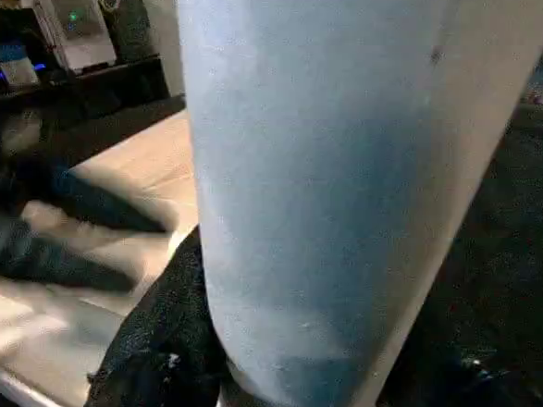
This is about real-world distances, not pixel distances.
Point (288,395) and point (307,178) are 0.048 metres apart.
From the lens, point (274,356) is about 0.064 metres away.
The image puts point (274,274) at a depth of 0.054 metres.
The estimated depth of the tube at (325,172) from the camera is 0.044 metres.
